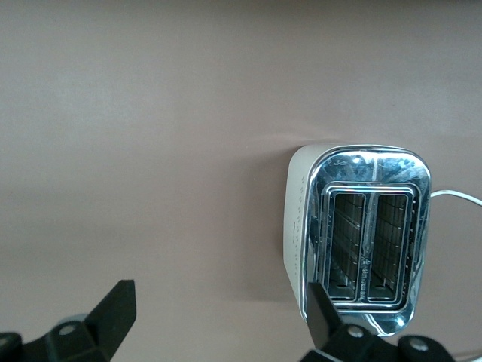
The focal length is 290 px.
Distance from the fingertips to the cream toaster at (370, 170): 24.8 cm.
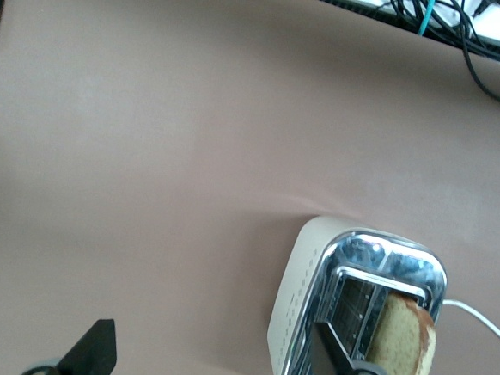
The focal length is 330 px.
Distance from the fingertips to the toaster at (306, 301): 23.7 cm.
